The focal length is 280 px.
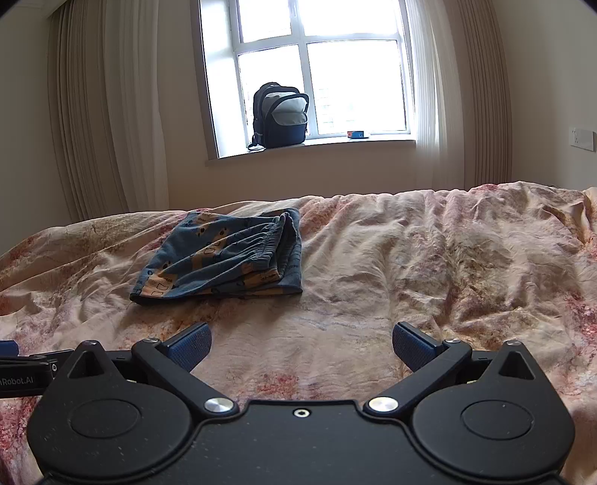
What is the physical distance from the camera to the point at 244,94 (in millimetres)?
2198

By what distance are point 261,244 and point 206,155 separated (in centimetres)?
156.5

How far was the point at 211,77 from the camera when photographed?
159.2 cm

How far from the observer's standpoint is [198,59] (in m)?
1.458

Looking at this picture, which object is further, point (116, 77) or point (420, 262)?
point (116, 77)

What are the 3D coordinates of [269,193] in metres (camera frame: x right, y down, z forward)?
(-0.188, -0.315, 1.771)

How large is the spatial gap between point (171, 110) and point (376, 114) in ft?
5.359

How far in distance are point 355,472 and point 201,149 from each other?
189.1 cm

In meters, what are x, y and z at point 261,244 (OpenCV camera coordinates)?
(-0.048, 0.003, 0.358)

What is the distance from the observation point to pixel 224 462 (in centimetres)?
3.8

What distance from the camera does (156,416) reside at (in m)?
0.046

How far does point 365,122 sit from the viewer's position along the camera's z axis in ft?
7.276

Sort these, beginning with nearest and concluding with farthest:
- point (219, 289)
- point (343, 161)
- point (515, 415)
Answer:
point (515, 415)
point (219, 289)
point (343, 161)

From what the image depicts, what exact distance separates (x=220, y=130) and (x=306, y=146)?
598 millimetres

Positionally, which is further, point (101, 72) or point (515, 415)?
point (101, 72)

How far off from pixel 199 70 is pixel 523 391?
1976 millimetres

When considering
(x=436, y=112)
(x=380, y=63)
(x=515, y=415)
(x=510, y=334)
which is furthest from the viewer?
(x=380, y=63)

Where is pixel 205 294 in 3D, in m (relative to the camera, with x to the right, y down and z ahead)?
(-0.118, 0.066, 0.341)

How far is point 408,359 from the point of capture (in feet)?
0.364

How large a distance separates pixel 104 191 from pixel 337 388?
2.144 metres

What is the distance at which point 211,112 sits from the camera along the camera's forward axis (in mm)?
1599

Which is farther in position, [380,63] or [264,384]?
[380,63]

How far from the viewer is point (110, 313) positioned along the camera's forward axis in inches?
13.00
